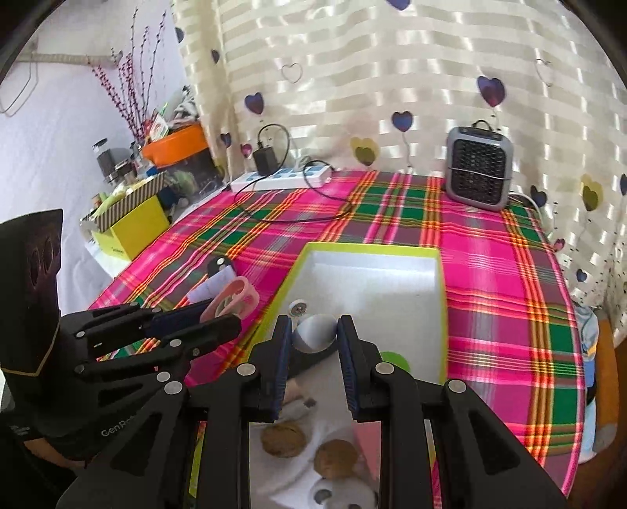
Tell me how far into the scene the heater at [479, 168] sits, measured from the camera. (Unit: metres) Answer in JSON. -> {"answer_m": 0.291}
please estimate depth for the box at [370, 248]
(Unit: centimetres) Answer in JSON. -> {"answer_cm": 25.7}
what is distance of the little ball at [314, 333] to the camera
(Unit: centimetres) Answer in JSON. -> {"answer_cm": 11.2}
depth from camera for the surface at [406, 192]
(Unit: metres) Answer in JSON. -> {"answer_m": 0.411}
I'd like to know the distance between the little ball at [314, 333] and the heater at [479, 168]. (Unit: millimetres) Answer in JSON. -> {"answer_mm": 365}
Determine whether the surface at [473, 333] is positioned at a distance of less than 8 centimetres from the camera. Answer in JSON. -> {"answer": false}
